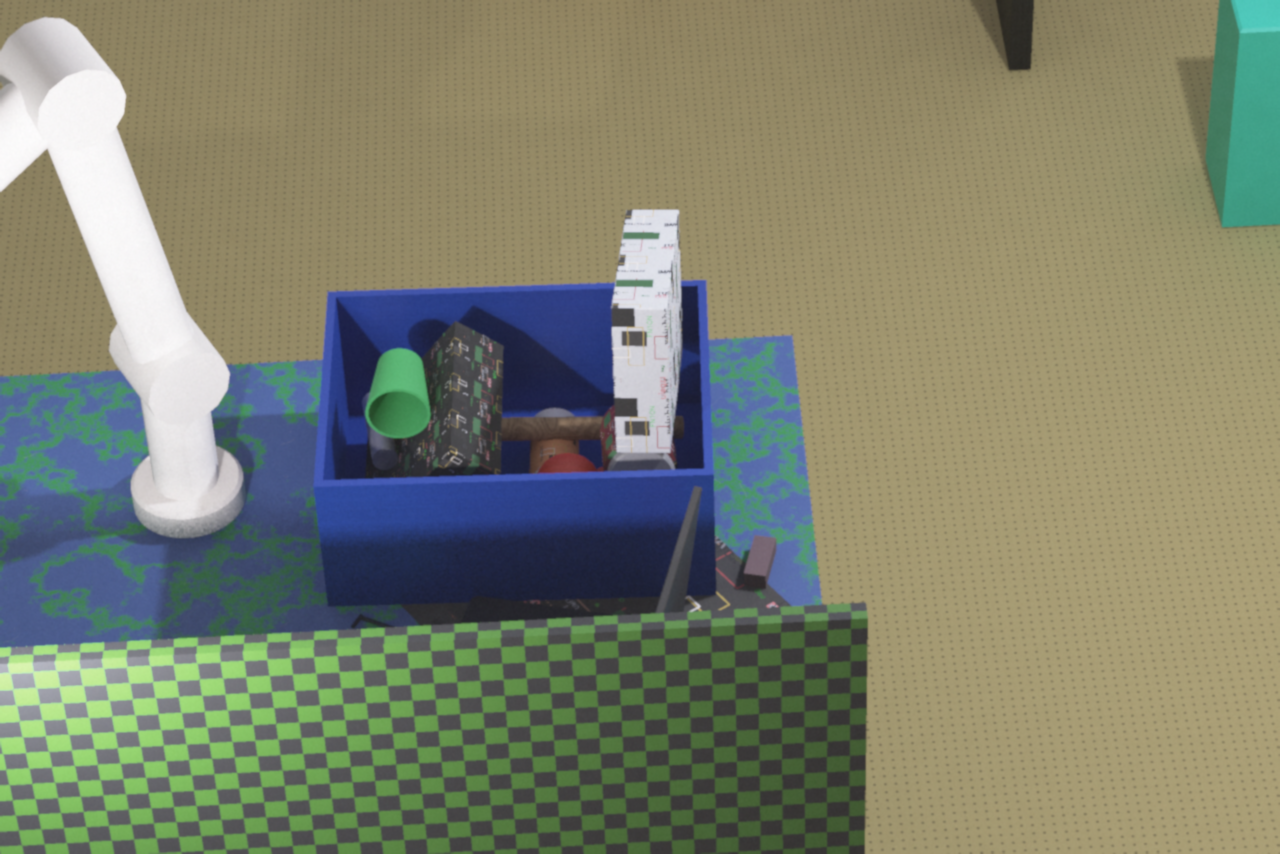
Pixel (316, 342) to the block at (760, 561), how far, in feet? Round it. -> 5
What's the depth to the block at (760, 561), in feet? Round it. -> 13
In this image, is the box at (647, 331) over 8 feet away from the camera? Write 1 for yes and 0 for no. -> 1
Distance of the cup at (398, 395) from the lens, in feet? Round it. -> 13
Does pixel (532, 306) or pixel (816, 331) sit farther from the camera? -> pixel (816, 331)
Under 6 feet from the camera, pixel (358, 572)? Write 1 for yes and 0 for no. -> 0
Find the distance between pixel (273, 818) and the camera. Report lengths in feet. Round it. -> 12
